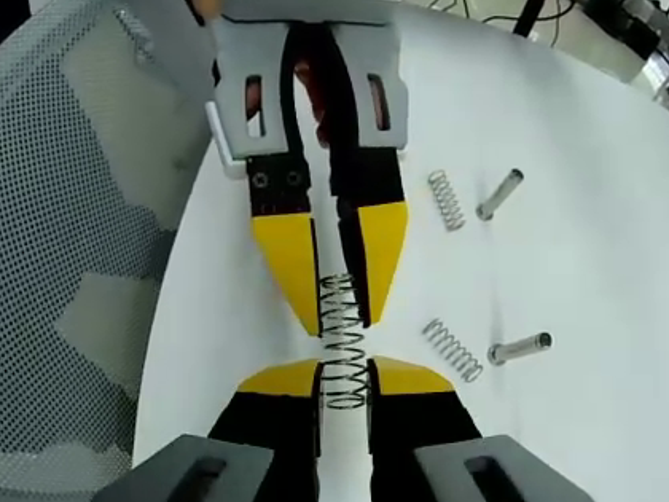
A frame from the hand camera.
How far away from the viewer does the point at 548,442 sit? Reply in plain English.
The z-distance from the camera to the point at 548,442 is 19.1 cm.
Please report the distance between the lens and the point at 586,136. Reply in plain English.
The distance between the lens and the point at 586,136 is 34.4 cm.
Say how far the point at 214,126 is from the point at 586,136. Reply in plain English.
Going straight from the point at 214,126 to the point at 586,136 covers 46.2 cm.
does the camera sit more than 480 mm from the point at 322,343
Nope
